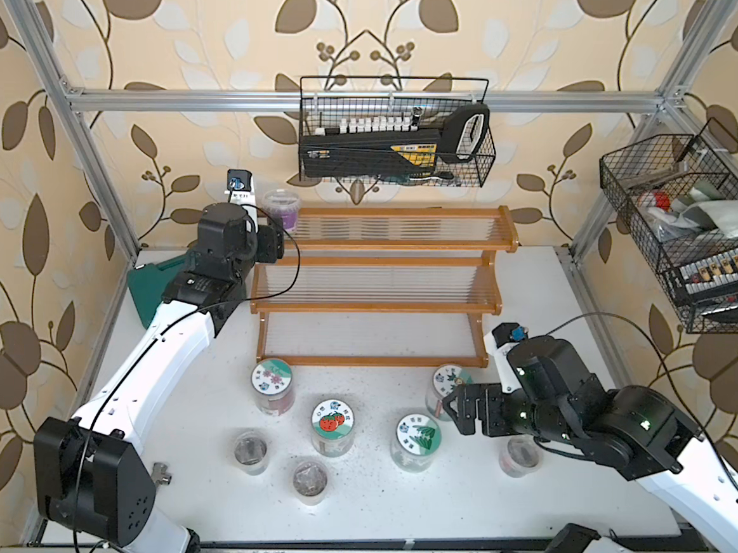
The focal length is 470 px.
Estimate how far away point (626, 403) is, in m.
0.47
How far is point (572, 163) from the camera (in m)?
1.05
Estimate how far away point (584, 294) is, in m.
1.18
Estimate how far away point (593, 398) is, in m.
0.50
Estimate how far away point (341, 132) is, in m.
0.85
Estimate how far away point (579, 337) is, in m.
1.06
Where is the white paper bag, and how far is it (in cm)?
(735, 217), 64.9 cm
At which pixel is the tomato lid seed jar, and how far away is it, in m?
(332, 420), 0.841 m
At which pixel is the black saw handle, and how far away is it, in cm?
(458, 117), 84.1 cm
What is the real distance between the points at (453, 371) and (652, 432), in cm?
46.4
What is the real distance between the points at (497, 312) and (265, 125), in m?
0.61
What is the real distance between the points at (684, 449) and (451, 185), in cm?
59.7
